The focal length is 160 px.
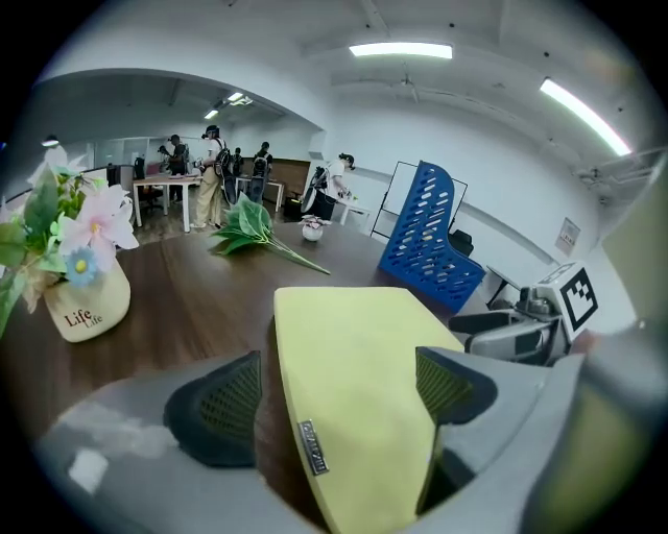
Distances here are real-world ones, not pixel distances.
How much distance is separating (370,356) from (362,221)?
3259 mm

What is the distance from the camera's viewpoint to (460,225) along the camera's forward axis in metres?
2.196

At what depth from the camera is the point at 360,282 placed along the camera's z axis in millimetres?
344

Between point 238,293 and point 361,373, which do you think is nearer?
point 361,373

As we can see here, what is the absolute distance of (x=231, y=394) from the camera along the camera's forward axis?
0.051 metres

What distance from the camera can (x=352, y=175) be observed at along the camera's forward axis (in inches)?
114.64

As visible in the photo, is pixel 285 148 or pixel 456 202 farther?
pixel 285 148

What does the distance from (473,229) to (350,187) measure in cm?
243.4

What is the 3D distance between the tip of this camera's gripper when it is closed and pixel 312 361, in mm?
37

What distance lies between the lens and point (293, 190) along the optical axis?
3733 millimetres

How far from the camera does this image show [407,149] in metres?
2.193

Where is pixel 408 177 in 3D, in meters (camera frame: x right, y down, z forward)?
(1.143, -1.552, 2.243)

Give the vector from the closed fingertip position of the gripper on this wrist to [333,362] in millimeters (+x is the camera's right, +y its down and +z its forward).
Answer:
(-13, 23, 12)

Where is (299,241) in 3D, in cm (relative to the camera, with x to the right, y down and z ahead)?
(-11.6, -8.8, 44.3)

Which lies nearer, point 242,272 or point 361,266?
point 242,272

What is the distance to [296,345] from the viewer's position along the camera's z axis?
0.127 metres

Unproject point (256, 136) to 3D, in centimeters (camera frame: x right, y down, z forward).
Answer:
(-268.8, -442.3, 381.6)

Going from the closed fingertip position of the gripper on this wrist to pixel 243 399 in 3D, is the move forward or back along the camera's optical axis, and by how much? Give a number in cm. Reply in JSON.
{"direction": "back", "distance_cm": 5.2}

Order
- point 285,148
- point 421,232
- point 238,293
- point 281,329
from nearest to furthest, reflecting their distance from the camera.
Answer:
point 281,329, point 238,293, point 421,232, point 285,148

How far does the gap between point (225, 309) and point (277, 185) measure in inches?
167.50

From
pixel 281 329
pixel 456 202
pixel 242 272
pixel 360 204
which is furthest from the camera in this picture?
pixel 360 204

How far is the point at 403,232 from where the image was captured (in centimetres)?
38.8

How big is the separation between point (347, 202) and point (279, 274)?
2487 millimetres

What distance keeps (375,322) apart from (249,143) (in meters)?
6.652

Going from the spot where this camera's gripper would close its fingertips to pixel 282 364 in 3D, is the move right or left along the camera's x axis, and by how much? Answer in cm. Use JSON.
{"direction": "left", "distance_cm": 5.4}

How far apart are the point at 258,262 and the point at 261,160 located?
3.804m

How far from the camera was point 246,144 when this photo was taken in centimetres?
414.2
